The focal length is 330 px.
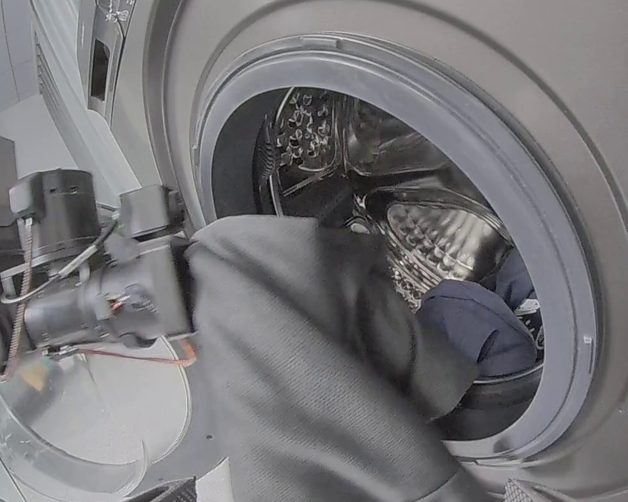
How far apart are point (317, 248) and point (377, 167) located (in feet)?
1.30

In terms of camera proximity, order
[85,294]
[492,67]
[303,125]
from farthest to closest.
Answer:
[303,125]
[85,294]
[492,67]

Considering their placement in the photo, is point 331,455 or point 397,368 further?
point 397,368

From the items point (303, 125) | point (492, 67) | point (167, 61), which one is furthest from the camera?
point (303, 125)

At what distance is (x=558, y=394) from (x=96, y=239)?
279 mm

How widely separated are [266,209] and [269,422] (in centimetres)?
24.4

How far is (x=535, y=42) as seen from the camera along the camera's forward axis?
77 mm

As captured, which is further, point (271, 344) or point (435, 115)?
point (271, 344)

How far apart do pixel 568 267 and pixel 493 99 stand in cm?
6.1

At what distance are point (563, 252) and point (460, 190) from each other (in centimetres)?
36.4

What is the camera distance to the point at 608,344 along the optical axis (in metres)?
0.09

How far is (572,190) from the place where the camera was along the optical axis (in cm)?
8.8

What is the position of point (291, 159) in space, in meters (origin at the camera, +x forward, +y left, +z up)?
(0.505, 0.034, 0.139)

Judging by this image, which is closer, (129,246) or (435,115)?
(435,115)

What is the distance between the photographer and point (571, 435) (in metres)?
0.12

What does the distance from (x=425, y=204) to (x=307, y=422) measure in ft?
1.39

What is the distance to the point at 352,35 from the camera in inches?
4.70

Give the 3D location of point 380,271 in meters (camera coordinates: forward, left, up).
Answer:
(0.196, -0.040, -0.011)

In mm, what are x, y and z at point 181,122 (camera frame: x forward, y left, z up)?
(262, 108, 107)

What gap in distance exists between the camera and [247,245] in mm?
163

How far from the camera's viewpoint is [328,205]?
52.7 centimetres

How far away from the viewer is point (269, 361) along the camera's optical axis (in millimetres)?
147

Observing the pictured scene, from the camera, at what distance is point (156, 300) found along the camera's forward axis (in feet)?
0.55
